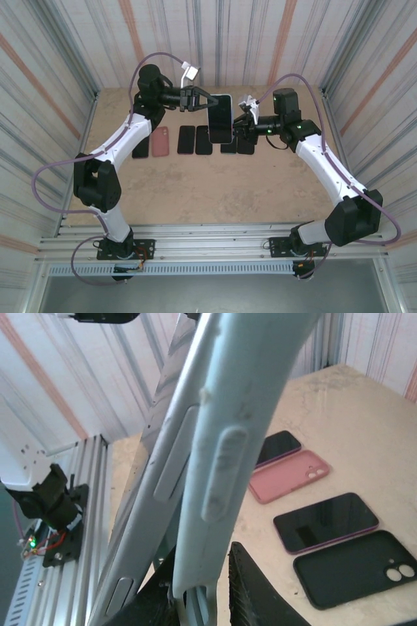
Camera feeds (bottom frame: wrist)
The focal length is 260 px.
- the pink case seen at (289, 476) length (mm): 152
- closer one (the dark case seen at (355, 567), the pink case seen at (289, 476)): dark case
